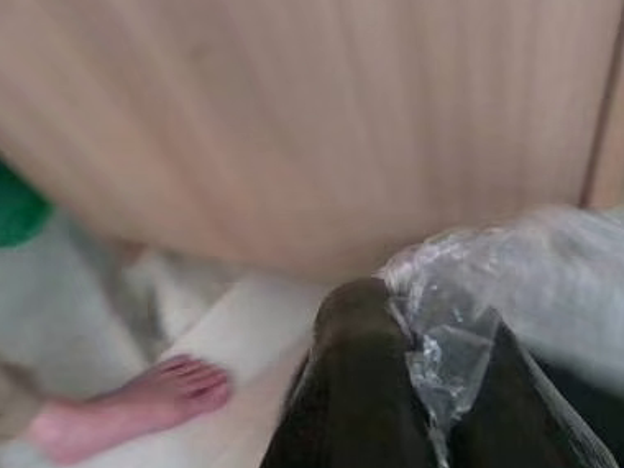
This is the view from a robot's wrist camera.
I'm trying to figure out how much farther back the surface at (248, 79) is than the surface at (393, 32). Any idea? (in mm) Digits only.
=> 80
I'm trying to figure out how much farther back the surface at (201, 399) is than the surface at (613, 123). Any idea? (in mm) Digits only.
=> 422
I'm trying to figure out how much farther back the surface at (7, 394) is than the surface at (559, 73). Any idea? (in mm) Digits only.
=> 365
Give an estimate of the distance between the surface at (201, 399) and the surface at (7, 394). (in mm) Digits only.
=> 202
Need depth of the surface at (293, 4) from the camera. (in mm) Digits only.
=> 330
Please give distance of the surface at (293, 4) from the surface at (559, 73). (in mm) Digits only.
=> 132
If I drew a straight line from the surface at (393, 32) to the surface at (248, 79), how long would it be? (in mm) Digits only.
=> 111
